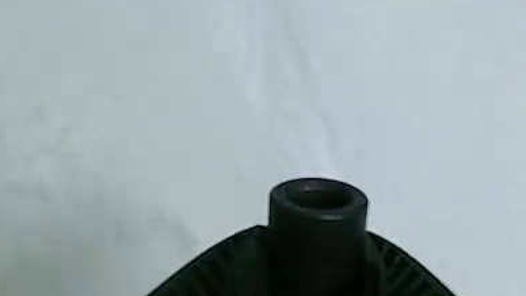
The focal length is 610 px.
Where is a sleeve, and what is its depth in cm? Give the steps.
Location: (317, 243)
Opposite edges: (270, 278), (366, 281)
Apparent size = √((366 - 270)² + (281 - 278)²) = 96 px
Actual size ≈ 2.1 cm
Distance = focal length · actual size / apparent size = 610 · 2.1 / 96 = 13.3 cm
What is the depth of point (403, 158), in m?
0.268
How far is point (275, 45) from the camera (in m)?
0.279
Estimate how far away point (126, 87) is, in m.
0.271
